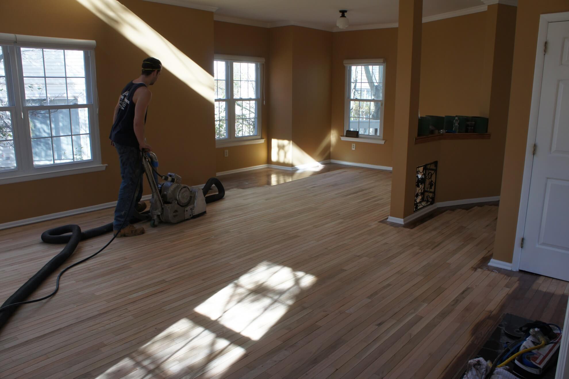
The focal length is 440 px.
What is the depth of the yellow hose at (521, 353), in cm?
239.5
